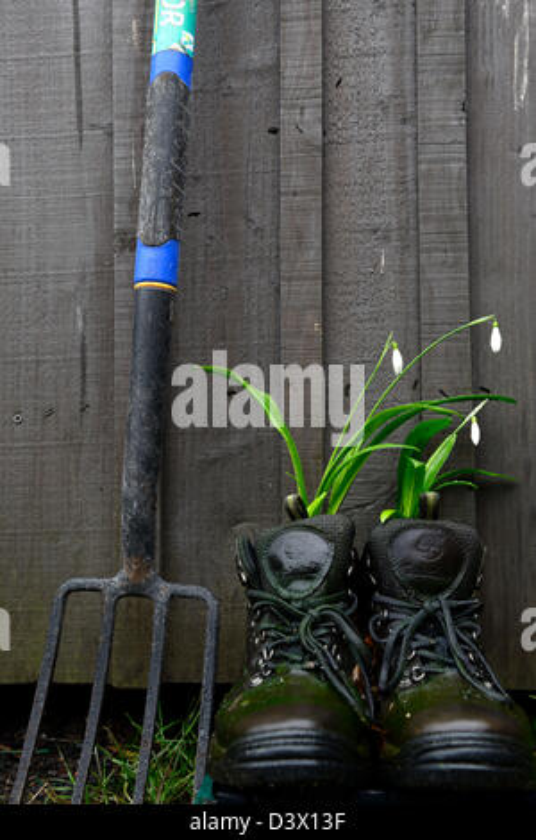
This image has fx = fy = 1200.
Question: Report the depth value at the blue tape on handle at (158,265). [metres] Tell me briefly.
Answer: 1.020 meters from the camera.

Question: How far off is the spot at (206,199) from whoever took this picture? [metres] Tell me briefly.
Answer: Close to 1.134 meters.

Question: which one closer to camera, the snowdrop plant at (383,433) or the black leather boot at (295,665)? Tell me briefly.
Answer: The black leather boot, I think.

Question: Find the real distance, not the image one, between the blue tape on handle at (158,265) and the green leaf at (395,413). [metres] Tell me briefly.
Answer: Just about 0.239 meters.

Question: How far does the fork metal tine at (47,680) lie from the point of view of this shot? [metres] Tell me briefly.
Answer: Roughly 0.986 meters.

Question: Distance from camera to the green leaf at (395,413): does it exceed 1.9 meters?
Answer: No

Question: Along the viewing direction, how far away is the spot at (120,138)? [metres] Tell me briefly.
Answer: Maybe 1.129 meters.

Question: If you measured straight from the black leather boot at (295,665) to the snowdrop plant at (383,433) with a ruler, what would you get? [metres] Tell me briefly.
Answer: roughly 0.238 meters

